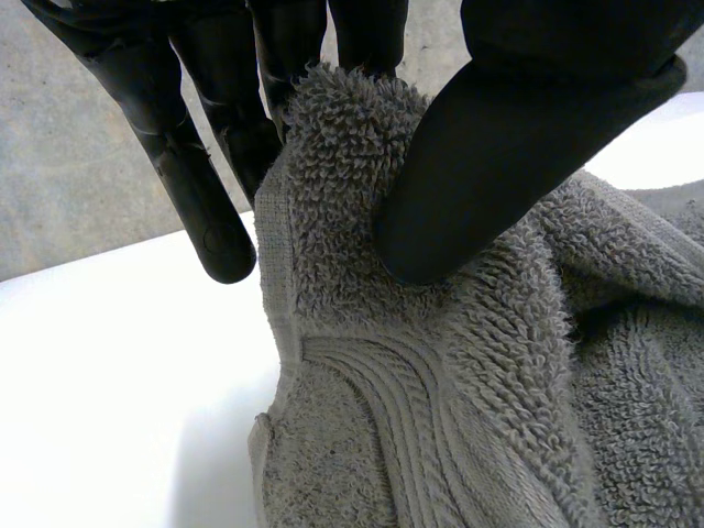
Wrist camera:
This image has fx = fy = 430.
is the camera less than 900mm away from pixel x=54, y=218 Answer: Yes
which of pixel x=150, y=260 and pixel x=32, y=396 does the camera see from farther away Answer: Pixel x=150, y=260 is deeper.
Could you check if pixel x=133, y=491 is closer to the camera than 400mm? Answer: Yes
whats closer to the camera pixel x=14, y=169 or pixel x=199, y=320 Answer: That's pixel x=199, y=320.
